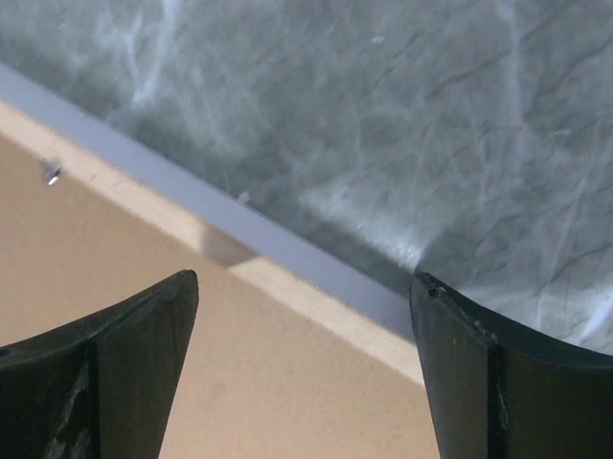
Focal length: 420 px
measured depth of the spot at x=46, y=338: 0.09 m.
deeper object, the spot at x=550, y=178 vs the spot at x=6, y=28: The spot at x=6, y=28.
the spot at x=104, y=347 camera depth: 0.09 m.
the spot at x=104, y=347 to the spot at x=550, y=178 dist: 0.13 m.
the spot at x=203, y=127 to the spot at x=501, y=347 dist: 0.12 m.
